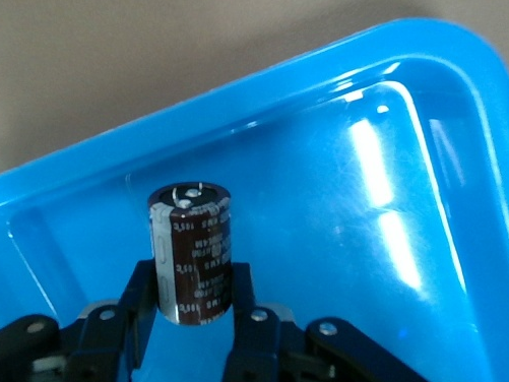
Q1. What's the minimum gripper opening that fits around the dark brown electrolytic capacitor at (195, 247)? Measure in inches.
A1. About 1 in

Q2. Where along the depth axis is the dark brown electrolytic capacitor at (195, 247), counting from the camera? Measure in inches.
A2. About 5 in

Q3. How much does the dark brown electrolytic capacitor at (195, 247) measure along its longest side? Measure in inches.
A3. About 2 in

